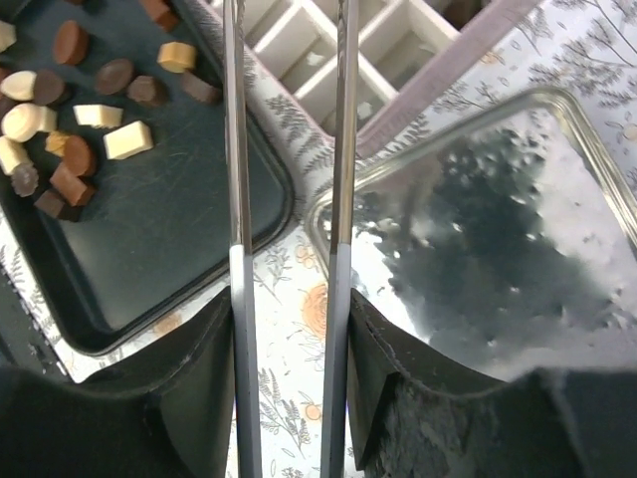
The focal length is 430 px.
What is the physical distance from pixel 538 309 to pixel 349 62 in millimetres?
217

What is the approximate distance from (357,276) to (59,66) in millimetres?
331

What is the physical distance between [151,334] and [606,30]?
387 mm

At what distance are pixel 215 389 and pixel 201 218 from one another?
0.874ft

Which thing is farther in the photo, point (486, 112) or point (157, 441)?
point (486, 112)

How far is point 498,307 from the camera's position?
0.928ft

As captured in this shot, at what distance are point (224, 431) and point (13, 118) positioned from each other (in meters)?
0.383

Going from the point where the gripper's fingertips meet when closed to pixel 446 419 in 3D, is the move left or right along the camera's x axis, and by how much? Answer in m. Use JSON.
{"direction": "right", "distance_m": 0.024}

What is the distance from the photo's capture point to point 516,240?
0.280 meters

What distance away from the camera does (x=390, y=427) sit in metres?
0.069

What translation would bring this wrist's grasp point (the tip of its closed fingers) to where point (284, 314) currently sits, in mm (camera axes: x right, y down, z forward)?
(-17, 37, 176)

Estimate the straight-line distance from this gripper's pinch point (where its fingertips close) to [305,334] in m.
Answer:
0.179

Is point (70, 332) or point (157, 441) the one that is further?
point (70, 332)

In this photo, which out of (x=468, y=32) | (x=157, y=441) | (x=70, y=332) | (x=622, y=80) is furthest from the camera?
(x=70, y=332)

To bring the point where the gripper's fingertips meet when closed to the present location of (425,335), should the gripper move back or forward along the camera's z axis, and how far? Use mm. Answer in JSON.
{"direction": "forward", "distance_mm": 146}

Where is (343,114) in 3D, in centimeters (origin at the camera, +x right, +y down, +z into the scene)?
(0.7, -3.7, 12.9)

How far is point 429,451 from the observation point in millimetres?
57

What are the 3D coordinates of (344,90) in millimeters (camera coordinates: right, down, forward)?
(8, -45, 130)

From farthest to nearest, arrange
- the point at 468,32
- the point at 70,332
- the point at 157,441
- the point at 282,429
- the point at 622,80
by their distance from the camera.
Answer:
the point at 70,332
the point at 282,429
the point at 622,80
the point at 468,32
the point at 157,441

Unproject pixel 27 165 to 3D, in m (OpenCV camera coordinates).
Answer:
(-0.260, -0.065, 0.367)

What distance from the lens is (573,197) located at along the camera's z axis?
27.2 centimetres

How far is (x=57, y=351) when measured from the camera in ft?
1.257

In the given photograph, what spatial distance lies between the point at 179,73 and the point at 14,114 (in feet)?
0.502

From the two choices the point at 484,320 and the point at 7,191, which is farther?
the point at 7,191

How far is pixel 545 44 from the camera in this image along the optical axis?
279 mm

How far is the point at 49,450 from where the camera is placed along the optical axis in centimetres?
3.6

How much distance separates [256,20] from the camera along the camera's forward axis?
0.326 meters
